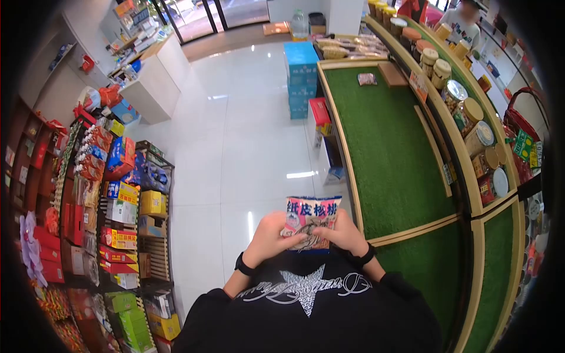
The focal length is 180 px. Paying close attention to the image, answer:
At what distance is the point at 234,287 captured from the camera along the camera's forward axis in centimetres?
31.8

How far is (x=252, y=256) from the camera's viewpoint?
0.315m

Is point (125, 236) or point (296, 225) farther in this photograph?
point (125, 236)

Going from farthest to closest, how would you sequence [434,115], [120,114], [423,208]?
[120,114], [423,208], [434,115]

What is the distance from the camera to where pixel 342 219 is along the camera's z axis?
1.007 feet

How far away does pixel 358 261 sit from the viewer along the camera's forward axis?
313 millimetres

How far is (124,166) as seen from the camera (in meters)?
0.977

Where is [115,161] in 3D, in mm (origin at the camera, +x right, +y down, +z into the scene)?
(-1237, -86, 926)

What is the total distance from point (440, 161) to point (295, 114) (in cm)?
128.3

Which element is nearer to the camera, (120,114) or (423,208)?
(423,208)

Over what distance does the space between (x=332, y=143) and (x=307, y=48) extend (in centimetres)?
80.2

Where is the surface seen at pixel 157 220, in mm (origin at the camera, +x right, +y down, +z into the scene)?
(-1088, 419, 1285)

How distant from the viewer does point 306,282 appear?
0.263 m

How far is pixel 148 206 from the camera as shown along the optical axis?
1.208 metres

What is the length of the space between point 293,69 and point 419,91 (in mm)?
916

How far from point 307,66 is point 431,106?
93.3 centimetres

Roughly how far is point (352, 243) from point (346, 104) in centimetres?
90.1

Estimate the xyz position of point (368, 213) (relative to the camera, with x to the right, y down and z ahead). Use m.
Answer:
(0.407, 0.189, 0.756)

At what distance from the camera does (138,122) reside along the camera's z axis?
6.539 feet

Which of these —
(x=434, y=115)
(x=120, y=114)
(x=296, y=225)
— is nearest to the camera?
(x=296, y=225)

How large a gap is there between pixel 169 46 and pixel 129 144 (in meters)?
1.555

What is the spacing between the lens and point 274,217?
1.067 ft
